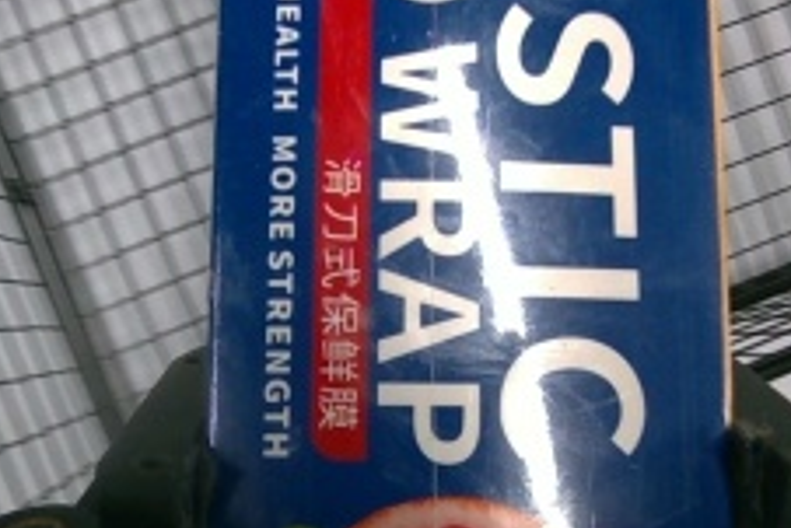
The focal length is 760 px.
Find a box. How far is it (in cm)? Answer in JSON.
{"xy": [470, 386], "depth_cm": 8.0}
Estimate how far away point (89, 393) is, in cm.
21.7
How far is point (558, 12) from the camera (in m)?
0.083
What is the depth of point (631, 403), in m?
0.080
